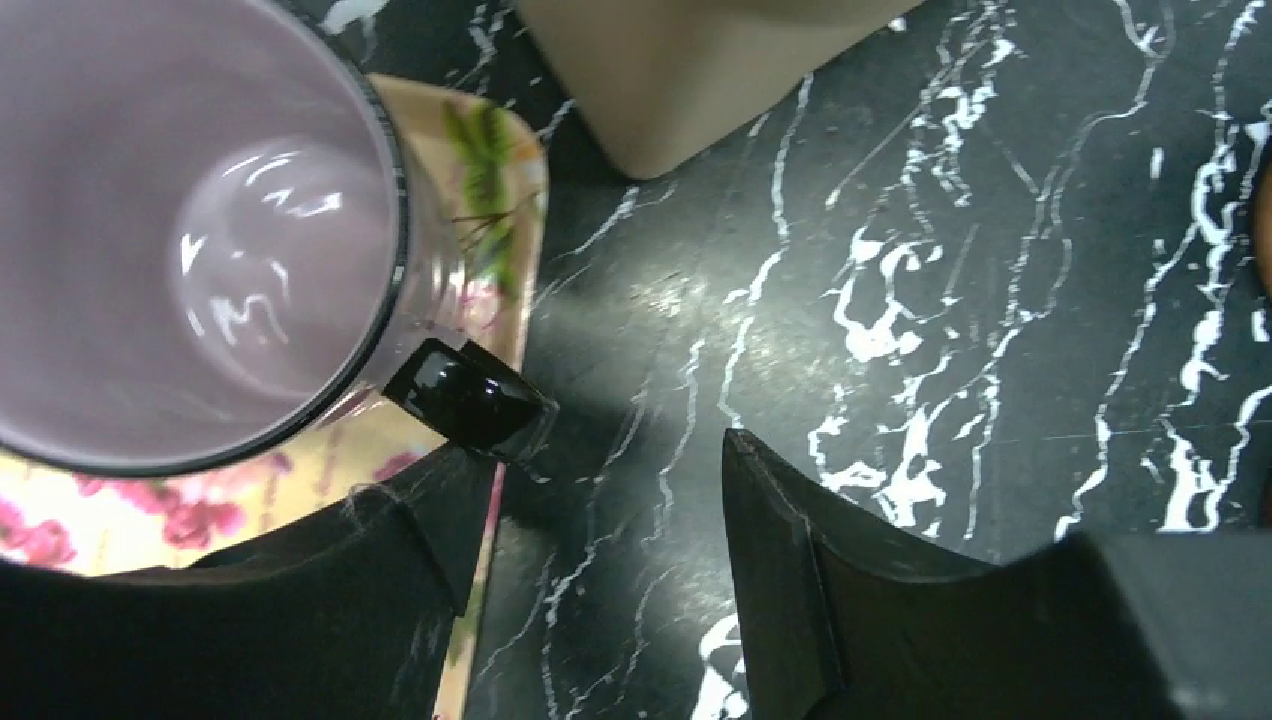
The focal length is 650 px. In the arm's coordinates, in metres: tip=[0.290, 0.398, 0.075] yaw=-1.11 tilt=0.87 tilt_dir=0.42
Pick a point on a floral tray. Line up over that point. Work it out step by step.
Floral tray: at (90, 525)
Going straight down, the gripper lands at: (600, 422)
Error right in the picture ≈ -0.150 m
Error up in the picture ≈ -0.028 m
Picture right, in the arm's axes = (cos(yaw), sin(yaw)) = (cos(-1.11), sin(-1.11)) = (0.445, -0.896)
Picture up, in the arm's axes = (-sin(yaw), cos(yaw)) = (0.896, 0.445)
Move = error right * picture right + error up * picture up = -0.150 * (0.445, -0.896) + (-0.028) * (0.896, 0.445) = (-0.092, 0.122) m
Target = tip + move = (0.290, 0.398) + (-0.092, 0.122) = (0.198, 0.520) m
Length of the move = sqrt((-0.092)^2 + 0.122^2) = 0.153 m
Lined up before moving (within 0.02 m)? 0.153 >= 0.02, so no
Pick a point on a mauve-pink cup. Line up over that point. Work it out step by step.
Mauve-pink cup: at (231, 269)
Going straight down, the gripper lands at: (600, 422)
Error right in the picture ≈ -0.096 m
Error up in the picture ≈ 0.043 m
Picture right, in the arm's axes = (cos(yaw), sin(yaw)) = (cos(-1.11), sin(-1.11)) = (0.445, -0.896)
Picture up, in the arm's axes = (-sin(yaw), cos(yaw)) = (0.896, 0.445)
Move = error right * picture right + error up * picture up = -0.096 * (0.445, -0.896) + 0.043 * (0.896, 0.445) = (-0.004, 0.105) m
Target = tip + move = (0.290, 0.398) + (-0.004, 0.105) = (0.286, 0.503) m
Length of the move = sqrt((-0.004)^2 + 0.105^2) = 0.105 m
Lined up before moving (within 0.02 m)? 0.105 >= 0.02, so no
